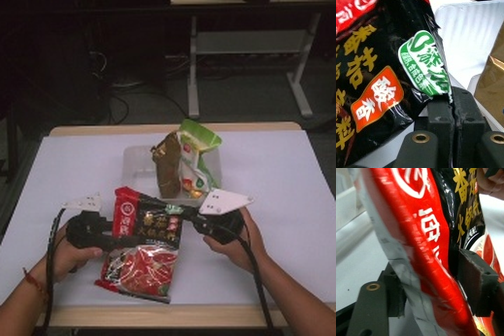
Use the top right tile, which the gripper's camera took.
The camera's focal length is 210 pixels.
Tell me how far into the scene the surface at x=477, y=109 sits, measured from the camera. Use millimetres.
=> Close to 81 mm.
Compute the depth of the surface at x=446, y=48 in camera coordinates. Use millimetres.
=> 266 mm from the camera.
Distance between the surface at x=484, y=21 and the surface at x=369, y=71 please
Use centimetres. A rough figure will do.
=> Close to 20 cm.
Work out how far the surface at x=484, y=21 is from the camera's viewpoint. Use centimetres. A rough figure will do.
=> The surface at x=484, y=21 sits about 28 cm away.
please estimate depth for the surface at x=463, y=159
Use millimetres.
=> That's 74 mm.
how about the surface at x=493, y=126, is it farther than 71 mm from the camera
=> yes
